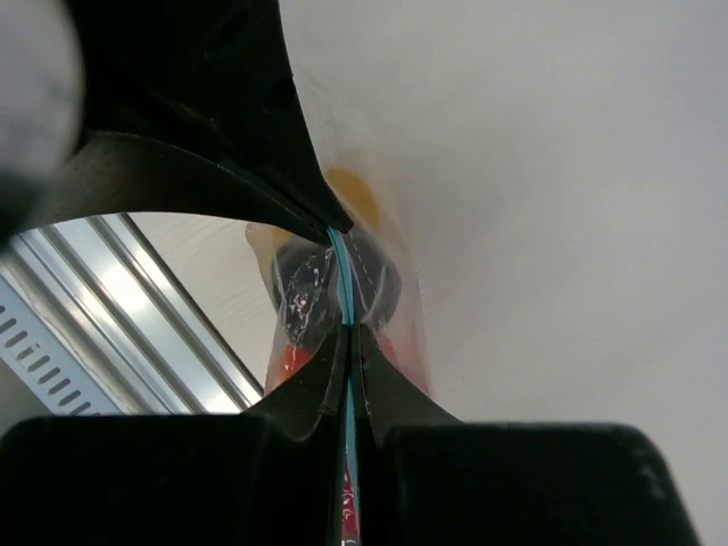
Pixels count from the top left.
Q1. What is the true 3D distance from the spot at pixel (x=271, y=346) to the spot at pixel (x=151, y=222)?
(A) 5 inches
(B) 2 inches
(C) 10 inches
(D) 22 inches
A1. A

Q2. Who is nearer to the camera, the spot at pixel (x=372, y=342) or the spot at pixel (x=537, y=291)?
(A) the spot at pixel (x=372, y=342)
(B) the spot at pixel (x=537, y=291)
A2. A

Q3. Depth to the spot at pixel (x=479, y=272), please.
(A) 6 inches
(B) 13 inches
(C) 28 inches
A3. B

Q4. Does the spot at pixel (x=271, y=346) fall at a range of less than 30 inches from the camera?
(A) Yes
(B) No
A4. A

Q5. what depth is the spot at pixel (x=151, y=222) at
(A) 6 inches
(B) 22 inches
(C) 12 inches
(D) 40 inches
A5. C

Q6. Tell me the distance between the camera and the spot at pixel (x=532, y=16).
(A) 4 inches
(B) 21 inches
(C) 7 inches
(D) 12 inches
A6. D

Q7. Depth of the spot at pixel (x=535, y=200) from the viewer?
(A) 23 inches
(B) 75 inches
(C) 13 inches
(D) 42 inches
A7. C

